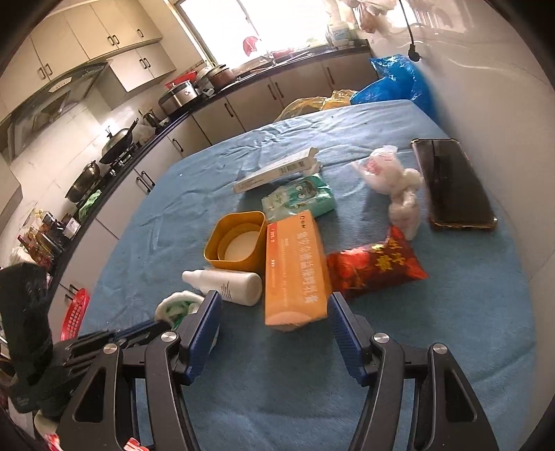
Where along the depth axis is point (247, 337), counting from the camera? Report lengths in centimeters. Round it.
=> 17 centimeters
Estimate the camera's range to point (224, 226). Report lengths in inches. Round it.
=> 10 inches
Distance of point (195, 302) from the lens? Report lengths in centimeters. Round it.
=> 16 centimeters
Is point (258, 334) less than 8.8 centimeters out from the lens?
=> nope
